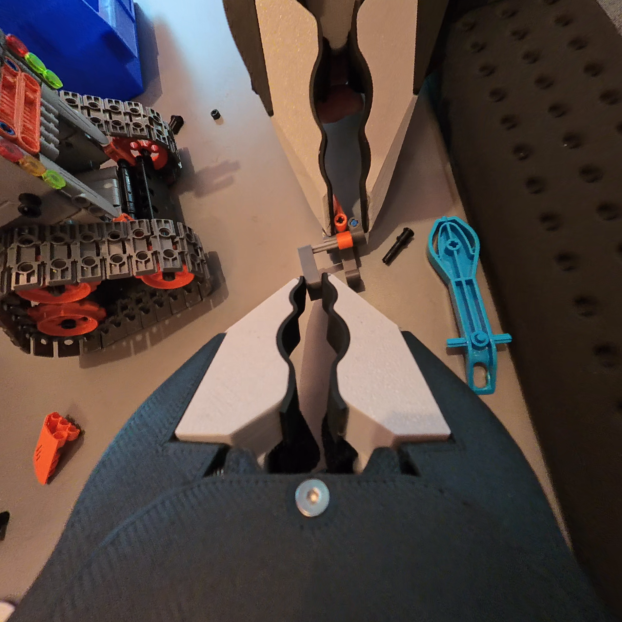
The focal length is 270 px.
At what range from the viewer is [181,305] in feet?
0.64

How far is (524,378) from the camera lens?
0.13 meters

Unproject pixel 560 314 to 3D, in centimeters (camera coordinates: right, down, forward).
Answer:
(11.0, 0.1, 11.9)

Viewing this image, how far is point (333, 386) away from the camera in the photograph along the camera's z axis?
2.98 inches

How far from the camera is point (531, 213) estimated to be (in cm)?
13.3

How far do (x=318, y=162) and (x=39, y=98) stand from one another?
5.79 inches

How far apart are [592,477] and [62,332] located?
11.62 inches

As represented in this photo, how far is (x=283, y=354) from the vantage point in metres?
0.09

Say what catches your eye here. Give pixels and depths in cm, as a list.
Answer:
- small grey block (313, 276): 14.2 cm
- blue bin (77, 35): 22.6 cm
- little crank-shaped assembly (345, 240): 15.0 cm
- tracked toy vehicle (95, 228): 15.1 cm
- short black pin (397, 245): 16.2 cm
- dark studded mat (560, 228): 12.8 cm

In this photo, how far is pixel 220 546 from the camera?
1.74 inches

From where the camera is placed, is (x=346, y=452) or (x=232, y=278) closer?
(x=346, y=452)

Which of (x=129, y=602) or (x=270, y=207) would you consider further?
(x=270, y=207)

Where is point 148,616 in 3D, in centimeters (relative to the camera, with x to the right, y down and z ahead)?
(-2.2, 4.2, 3.8)

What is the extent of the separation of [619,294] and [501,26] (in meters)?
0.18

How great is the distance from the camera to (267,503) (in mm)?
49

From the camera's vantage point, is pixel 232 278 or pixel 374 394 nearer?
pixel 374 394

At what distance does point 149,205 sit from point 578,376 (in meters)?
0.25

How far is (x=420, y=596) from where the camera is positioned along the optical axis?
0.04 m
